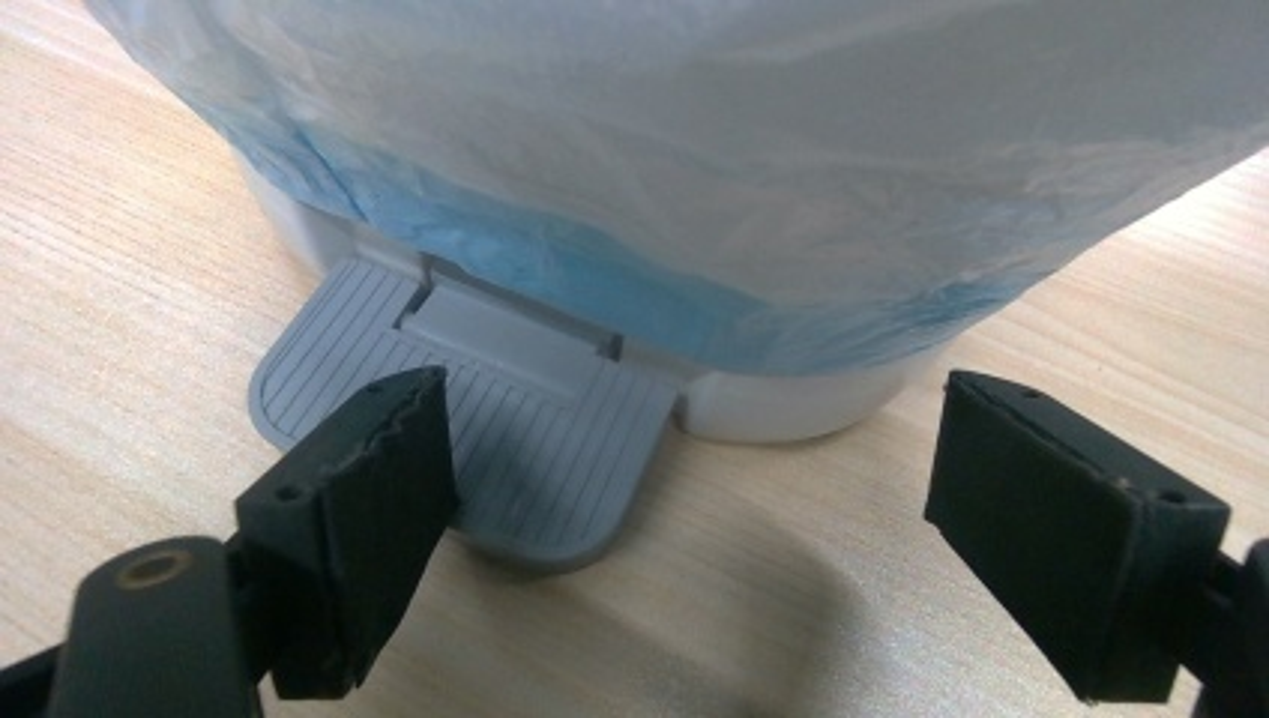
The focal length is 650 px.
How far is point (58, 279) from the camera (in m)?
0.131
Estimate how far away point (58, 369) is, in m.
0.119
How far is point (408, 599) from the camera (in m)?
0.076
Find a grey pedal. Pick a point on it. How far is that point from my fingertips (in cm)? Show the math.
Where the fingertips would meet: pixel (684, 408), depth ≈ 11.2 cm
Grey pedal: pixel (483, 435), depth ≈ 9.5 cm
Ahead = object depth - fingertip depth = 9.5 - 11.2 = -1.7 cm
Right of the fingertips ≈ -3.1 cm
Down from the fingertips ≈ 0.3 cm
Distance = √(ahead² + right² + down²) = √((-1.7)² + (-3.1)² + 0.3²) = 3.5 cm
